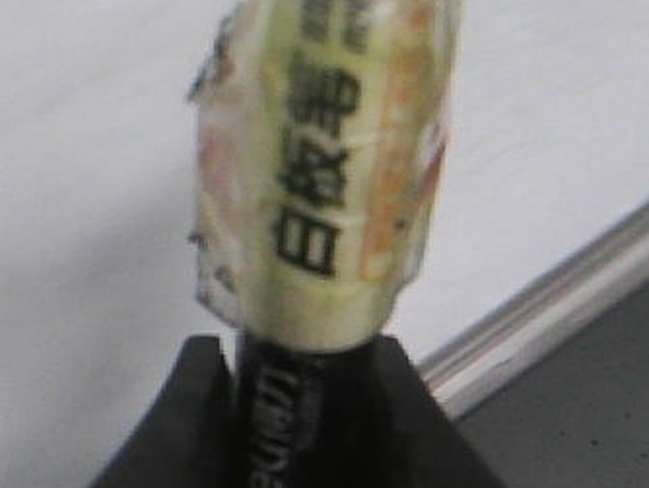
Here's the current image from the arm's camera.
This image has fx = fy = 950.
What is the distance between the camera and the whiteboard marker located at x=333, y=135 (centimeters)? A rough figure will do.
roughly 8 centimeters
What is the distance between the camera and pixel x=364, y=92 (centimeters)? A rough figure will do.
roughly 8 centimeters
Quick sanity check: pixel x=34, y=152 more than 10 centimeters out from the camera? Answer yes or no.
yes
Who's farther from the camera here, pixel x=525, y=175 or pixel x=90, y=267?
pixel x=525, y=175
Distance, pixel x=228, y=487 to the whiteboard marker located at x=333, y=135 (centimeters)? A rough figure will do.
roughly 4 centimeters
Give the depth of pixel x=92, y=228 relative to the camera. Answer in centimeters. A rough figure will do.
roughly 19 centimeters
I need to know if pixel x=228, y=487 is closer than 5 centimeters to the camera. Answer yes or no.
no
Depth estimate for pixel x=74, y=4, please. Answer in centimeters. A rough figure will do.
roughly 17 centimeters
